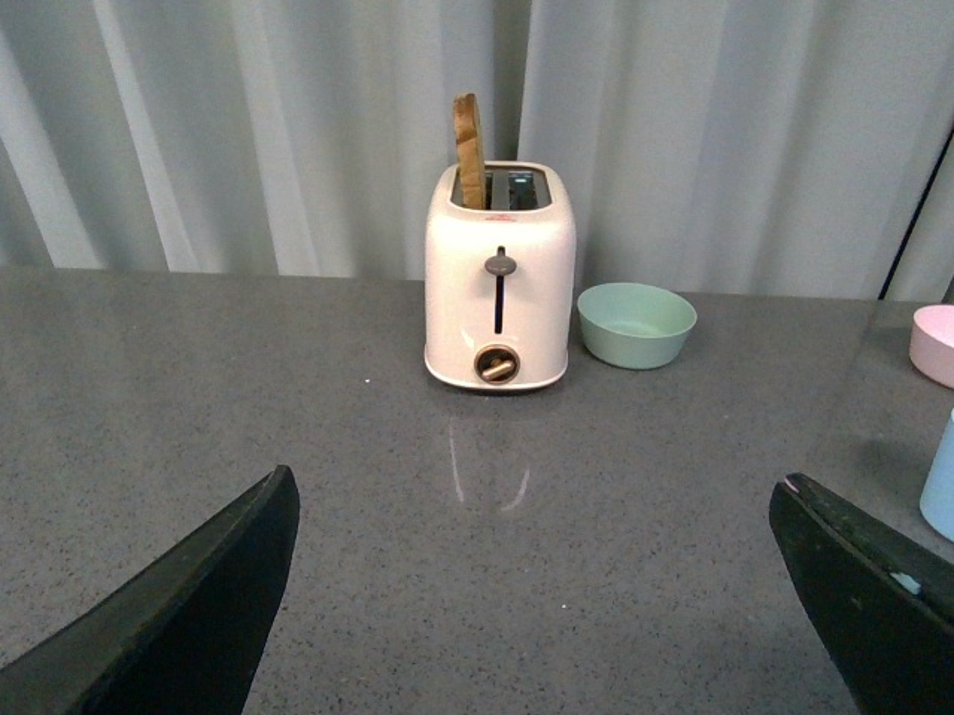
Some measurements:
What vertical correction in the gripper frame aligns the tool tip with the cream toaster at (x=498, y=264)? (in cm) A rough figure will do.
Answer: 9 cm down
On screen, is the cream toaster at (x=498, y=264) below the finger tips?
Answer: no
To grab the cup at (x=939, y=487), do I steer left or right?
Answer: right
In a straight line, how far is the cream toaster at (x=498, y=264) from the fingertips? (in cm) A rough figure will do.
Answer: ~36 cm
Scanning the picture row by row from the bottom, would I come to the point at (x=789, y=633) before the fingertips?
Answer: yes
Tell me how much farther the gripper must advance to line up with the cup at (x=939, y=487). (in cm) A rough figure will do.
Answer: ~23 cm
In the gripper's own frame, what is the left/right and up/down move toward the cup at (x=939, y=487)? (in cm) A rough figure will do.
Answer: 31 cm right / 21 cm down
